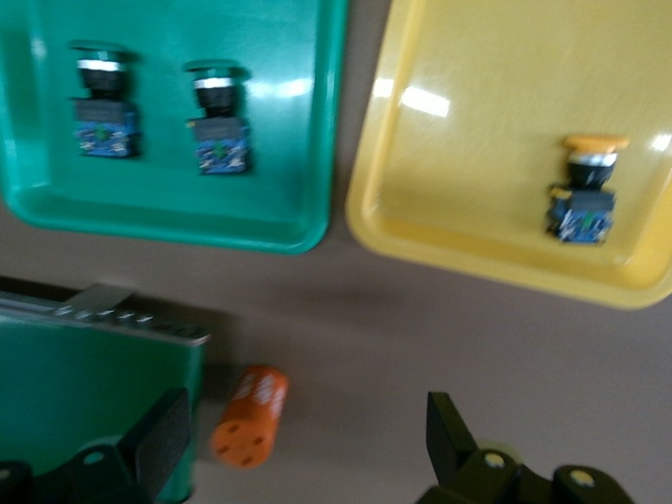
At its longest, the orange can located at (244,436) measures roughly 8.5 centimeters.
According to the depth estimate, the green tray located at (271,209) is 33.1 centimeters from the camera.
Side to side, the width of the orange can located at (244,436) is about 4.2 centimeters.
